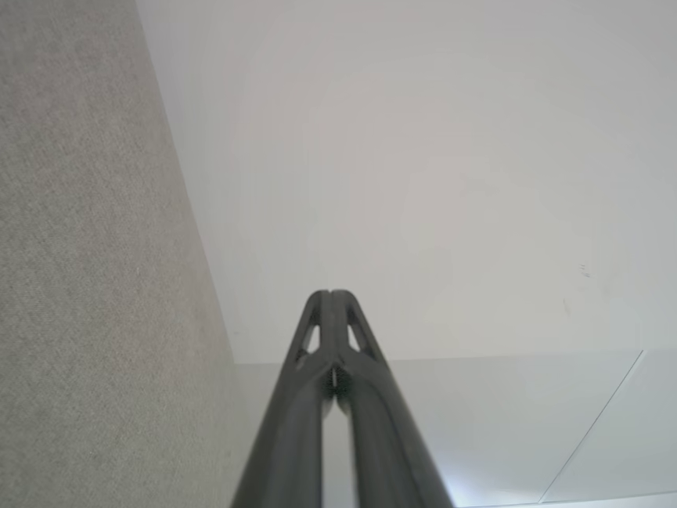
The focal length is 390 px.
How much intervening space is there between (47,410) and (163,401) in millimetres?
137

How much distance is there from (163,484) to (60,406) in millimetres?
162

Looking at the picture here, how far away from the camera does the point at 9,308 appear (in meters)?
0.17

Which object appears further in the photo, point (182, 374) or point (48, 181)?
point (182, 374)

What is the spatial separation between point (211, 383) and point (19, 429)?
0.964 ft

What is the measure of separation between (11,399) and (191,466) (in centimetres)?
26.0

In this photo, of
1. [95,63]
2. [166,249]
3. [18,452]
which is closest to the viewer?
[18,452]

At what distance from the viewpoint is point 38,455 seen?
0.19m

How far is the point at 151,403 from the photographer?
11.79 inches

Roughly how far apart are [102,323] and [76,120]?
0.408 ft

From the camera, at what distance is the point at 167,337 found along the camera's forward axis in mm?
334

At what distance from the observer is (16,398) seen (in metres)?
0.17

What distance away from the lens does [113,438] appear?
24.7 centimetres

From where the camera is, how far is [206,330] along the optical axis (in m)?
0.45

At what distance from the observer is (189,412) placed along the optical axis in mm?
382

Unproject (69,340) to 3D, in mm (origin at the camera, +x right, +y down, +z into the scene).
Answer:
(-147, 47, 209)

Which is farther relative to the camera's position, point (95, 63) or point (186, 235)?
point (186, 235)

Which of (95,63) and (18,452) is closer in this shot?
(18,452)

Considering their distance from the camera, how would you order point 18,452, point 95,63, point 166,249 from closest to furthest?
1. point 18,452
2. point 95,63
3. point 166,249

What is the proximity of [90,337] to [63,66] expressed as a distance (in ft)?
0.52

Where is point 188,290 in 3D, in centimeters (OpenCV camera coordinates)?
(-15.3, 3.7, 39.4)

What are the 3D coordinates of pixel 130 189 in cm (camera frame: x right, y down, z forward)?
(-15.3, -4.8, 28.0)

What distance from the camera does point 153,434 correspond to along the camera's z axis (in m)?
0.30
